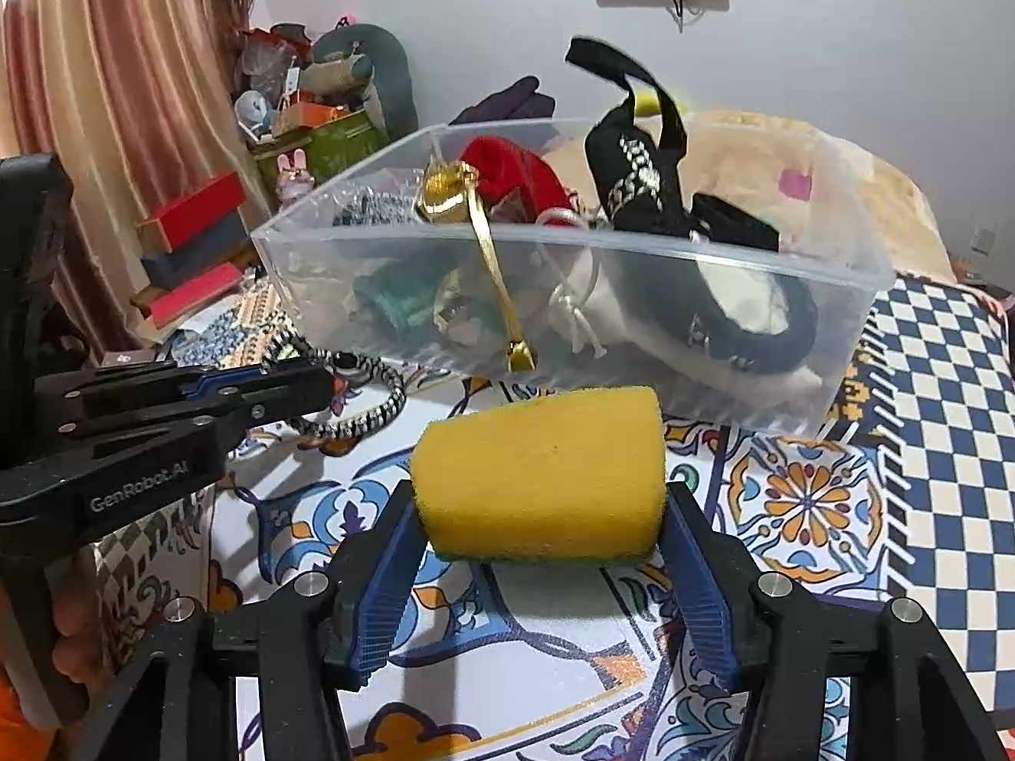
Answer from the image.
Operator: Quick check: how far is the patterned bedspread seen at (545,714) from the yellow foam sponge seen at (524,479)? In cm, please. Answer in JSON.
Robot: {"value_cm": 6.8}
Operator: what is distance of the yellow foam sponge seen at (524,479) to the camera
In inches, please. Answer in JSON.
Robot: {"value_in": 4.1}
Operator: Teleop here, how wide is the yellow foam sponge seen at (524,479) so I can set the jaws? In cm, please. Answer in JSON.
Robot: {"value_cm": 4.0}
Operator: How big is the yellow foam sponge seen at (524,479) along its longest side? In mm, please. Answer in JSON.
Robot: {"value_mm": 59}
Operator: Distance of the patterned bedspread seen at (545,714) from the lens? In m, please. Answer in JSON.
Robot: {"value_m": 0.104}
